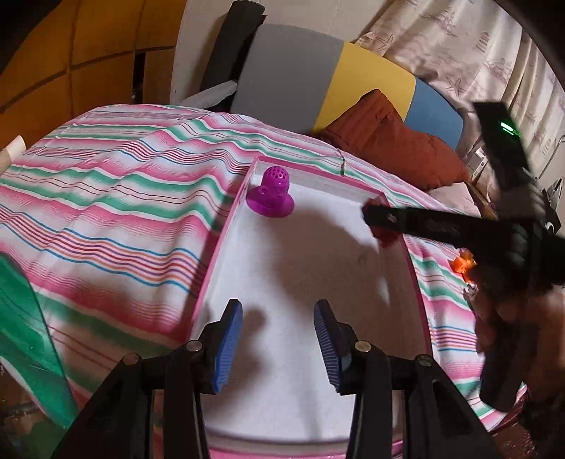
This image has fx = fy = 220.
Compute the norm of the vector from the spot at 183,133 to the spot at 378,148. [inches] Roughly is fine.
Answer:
About 18 inches.
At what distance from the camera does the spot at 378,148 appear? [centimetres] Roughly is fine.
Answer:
About 49 centimetres.
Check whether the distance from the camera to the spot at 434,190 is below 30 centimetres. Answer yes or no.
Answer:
No.
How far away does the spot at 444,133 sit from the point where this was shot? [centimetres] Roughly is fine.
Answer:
About 75 centimetres.
